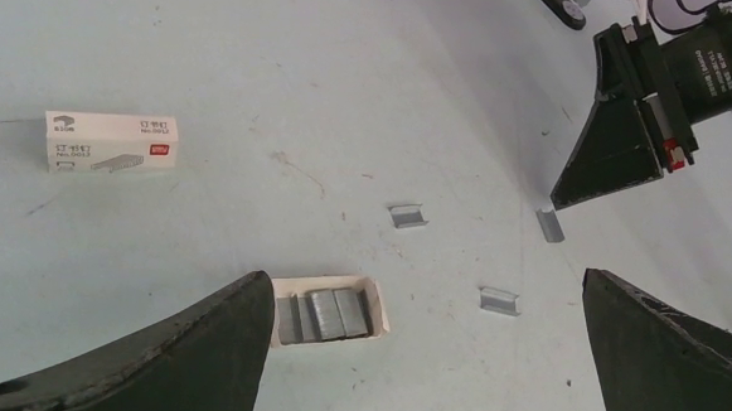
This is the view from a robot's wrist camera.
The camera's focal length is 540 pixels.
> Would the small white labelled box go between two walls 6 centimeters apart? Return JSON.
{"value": true}
